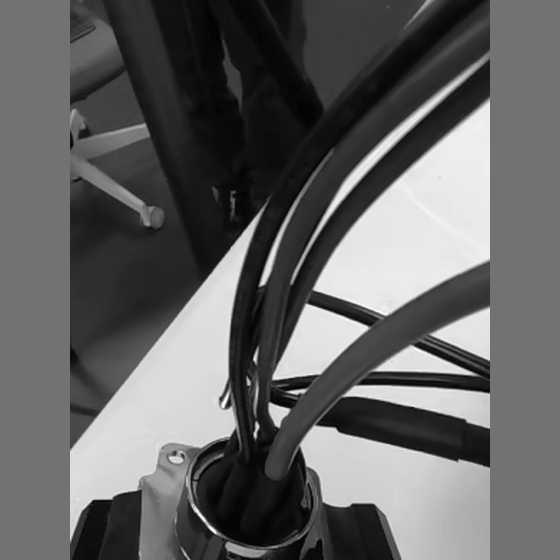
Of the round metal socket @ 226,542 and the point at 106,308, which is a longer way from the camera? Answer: The point at 106,308.
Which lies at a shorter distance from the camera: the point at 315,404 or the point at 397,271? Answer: The point at 315,404.
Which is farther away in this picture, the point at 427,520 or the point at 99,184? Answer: The point at 99,184.
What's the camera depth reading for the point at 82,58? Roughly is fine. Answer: 49 inches.
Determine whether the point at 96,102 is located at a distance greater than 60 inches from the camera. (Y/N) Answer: Y.
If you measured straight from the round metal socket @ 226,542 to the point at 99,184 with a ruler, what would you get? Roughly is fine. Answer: 60 inches.
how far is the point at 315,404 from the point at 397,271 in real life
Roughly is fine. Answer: 12 inches.
